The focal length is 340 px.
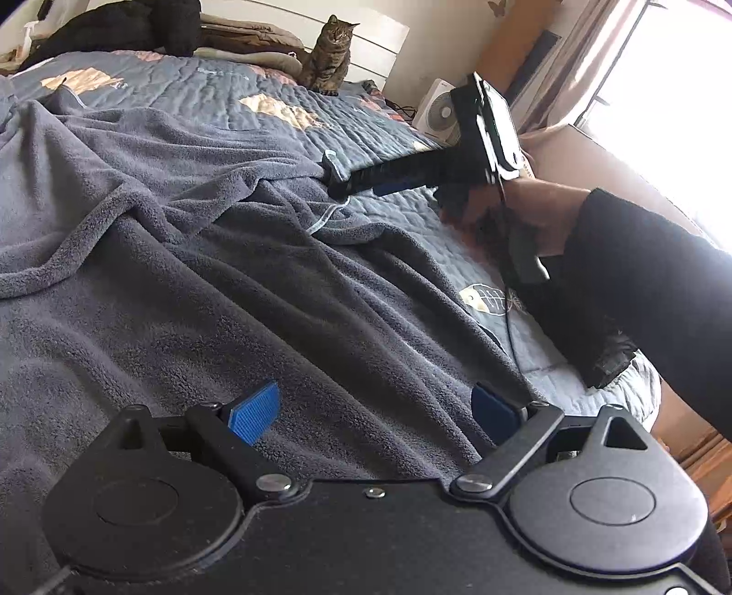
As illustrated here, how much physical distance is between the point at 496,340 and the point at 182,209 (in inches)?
13.25

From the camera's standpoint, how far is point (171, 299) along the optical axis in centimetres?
17.9

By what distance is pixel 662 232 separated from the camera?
0.632 feet

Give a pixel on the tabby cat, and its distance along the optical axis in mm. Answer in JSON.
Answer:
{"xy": [332, 55], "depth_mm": 1023}

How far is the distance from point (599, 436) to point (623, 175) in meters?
1.680

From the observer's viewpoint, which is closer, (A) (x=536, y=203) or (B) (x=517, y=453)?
(B) (x=517, y=453)

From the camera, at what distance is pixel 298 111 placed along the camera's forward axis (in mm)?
772

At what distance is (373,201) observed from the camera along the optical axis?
0.515 m

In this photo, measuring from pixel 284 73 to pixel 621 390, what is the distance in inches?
58.14

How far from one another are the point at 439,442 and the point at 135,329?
0.210 metres

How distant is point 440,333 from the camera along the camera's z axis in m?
0.323

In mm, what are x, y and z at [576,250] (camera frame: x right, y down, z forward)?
(165, -43, 245)

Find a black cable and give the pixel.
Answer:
(509,334)

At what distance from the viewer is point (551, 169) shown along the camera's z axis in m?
1.475

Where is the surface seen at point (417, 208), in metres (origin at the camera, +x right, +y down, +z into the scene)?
(0.070, -0.157, 0.558)

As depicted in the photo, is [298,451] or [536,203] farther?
[536,203]

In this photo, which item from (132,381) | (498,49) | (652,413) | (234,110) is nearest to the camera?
(132,381)

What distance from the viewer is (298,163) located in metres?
0.373

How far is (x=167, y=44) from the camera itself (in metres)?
0.782

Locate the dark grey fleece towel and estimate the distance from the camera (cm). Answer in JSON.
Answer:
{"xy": [192, 256], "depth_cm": 22.8}
